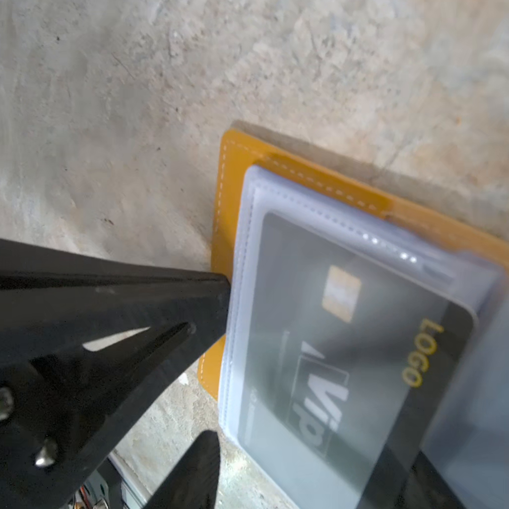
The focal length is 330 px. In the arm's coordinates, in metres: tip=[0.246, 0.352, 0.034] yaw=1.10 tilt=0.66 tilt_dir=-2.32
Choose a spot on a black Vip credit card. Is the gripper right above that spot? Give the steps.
Black Vip credit card: pixel (358, 340)
Spot straight below the gripper: (314, 429)
Offset right in the picture ≈ 0.012 m
Offset up in the picture ≈ 0.032 m
Picture right, in the arm's axes = (cos(yaw), sin(yaw)) = (cos(1.10), sin(1.10)) = (0.454, 0.891)
Picture up, in the arm's axes = (-sin(yaw), cos(yaw)) = (-0.891, 0.454)
Move = offset right · picture right + offset up · picture up = 0.012 · (0.454, 0.891) + 0.032 · (-0.891, 0.454) = (-0.023, 0.025) m
New position = tip + move = (0.246, 0.352) + (-0.023, 0.025) = (0.223, 0.377) m
Distance to move = √((-0.023)² + 0.025²) = 0.034 m
Lined up (within 0.02 m)? 0.034 ≥ 0.02, so no
